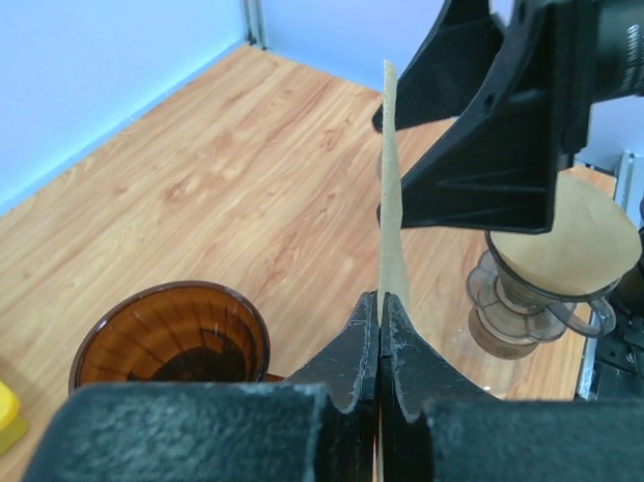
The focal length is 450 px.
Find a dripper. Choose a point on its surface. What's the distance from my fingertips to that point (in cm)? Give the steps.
Where the fingertips would meet: at (379, 303), depth ~ 14.9 cm
Dripper: at (172, 335), depth ~ 29.2 cm
Ahead = object depth - fingertip depth = 29.2 - 14.9 = 14.3 cm
Right of the fingertips ~ -13.7 cm
Down from the fingertips ~ 3.8 cm
Total distance = sqrt(ahead**2 + right**2 + down**2) = sqrt(14.3**2 + (-13.7)**2 + 3.8**2) = 20.2 cm
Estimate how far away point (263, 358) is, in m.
0.262
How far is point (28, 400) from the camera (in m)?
0.424
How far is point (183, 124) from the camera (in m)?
0.686
